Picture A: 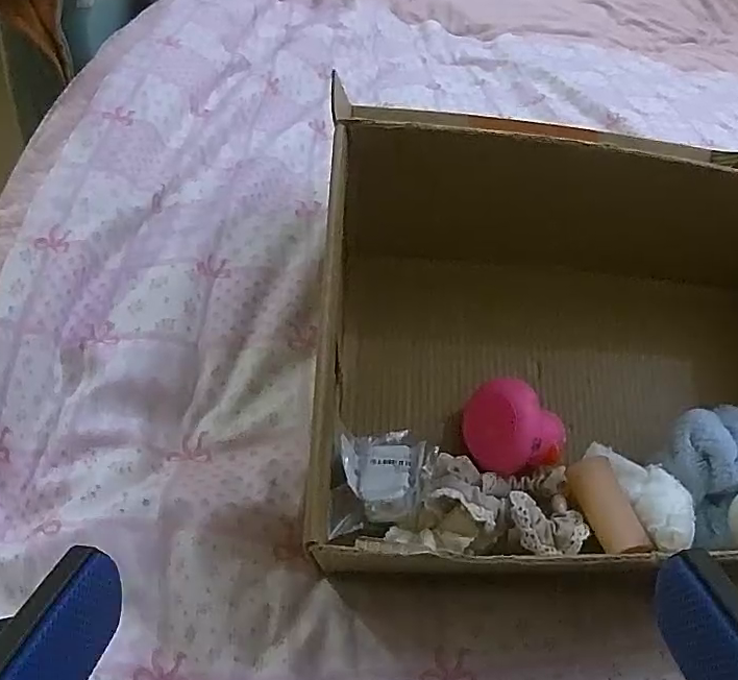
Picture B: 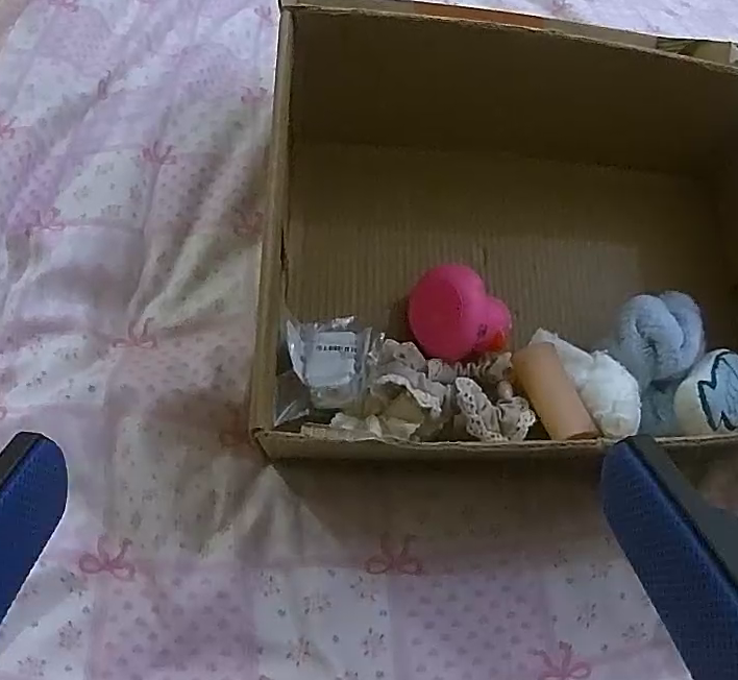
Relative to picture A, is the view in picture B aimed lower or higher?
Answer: lower
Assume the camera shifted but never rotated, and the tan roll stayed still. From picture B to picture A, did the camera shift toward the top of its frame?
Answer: yes
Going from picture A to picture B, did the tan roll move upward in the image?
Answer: yes
